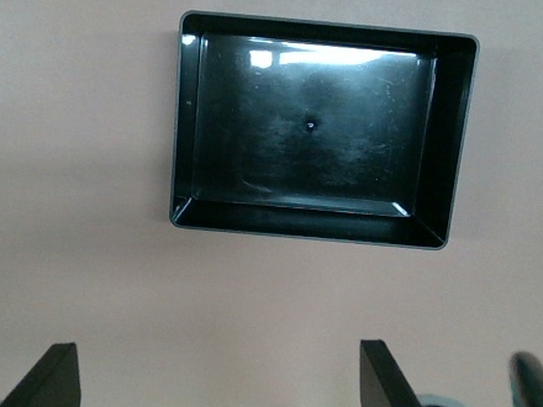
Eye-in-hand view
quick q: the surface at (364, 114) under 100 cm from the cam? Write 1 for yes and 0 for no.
1
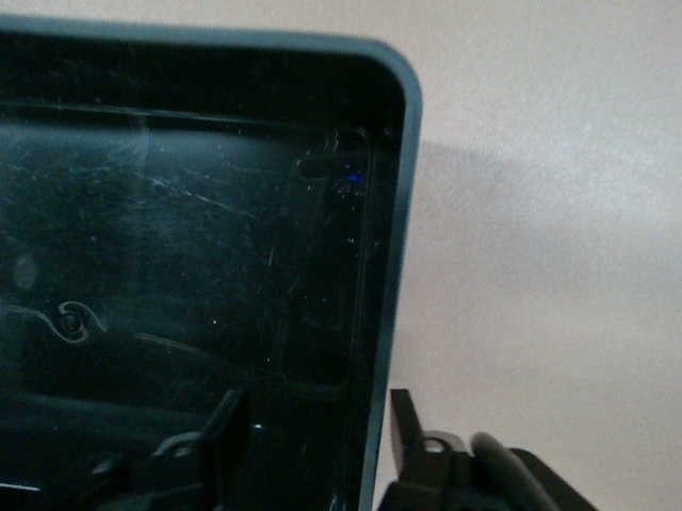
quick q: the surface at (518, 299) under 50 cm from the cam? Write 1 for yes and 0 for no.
1
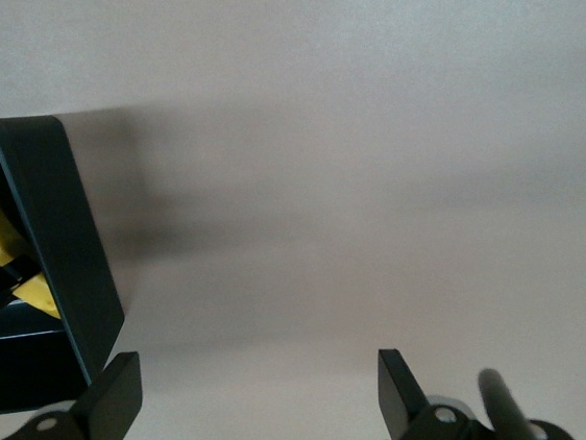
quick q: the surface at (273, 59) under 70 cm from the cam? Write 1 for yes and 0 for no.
1
